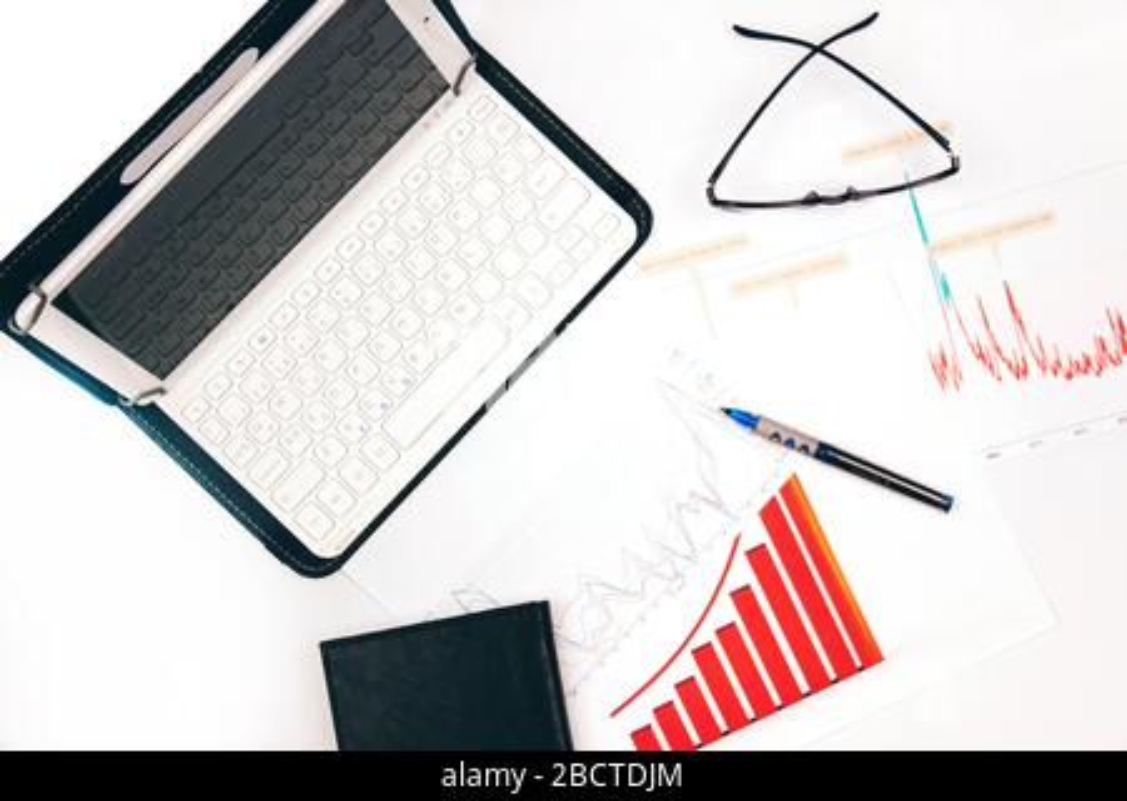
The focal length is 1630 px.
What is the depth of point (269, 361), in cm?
90.1
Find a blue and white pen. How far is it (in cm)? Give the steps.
Position in the image: (837, 459)
Edge pixels: (722, 409), (952, 504)
Size in pixels = sqrt((952 - 722)^2 + (504 - 409)^2) = 249 px
Actual size ≈ 13.3 cm
Depth = focal length * actual size / size in pixels = 1630 * 13.3 / 249 = 87.1 cm
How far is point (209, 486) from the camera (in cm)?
90.6
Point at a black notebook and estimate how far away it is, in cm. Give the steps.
Position in the image: (452, 687)
Edge pixels: (329, 692), (559, 679)
Size in pixels = sqrt((559 - 329)^2 + (692 - 679)^2) = 230 px
Actual size ≈ 12.4 cm
Depth = focal length * actual size / size in pixels = 1630 * 12.4 / 230 = 87.9 cm
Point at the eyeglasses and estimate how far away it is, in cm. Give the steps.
Position in the image: (860, 76)
Edge pixels: (747, 123), (950, 143)
Size in pixels = sqrt((950 - 747)^2 + (143 - 123)^2) = 204 px
Actual size ≈ 11.0 cm
Depth = focal length * actual size / size in pixels = 1630 * 11.0 / 204 = 87.9 cm
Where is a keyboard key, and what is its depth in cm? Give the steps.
Position in the image: (447, 384)
Edge pixels: (394, 439), (499, 329)
Size in pixels = sqrt((499 - 394)^2 + (439 - 329)^2) = 152 px
Actual size ≈ 8.3 cm
Depth = focal length * actual size / size in pixels = 1630 * 8.3 / 152 = 89.0 cm
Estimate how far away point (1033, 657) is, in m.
0.863
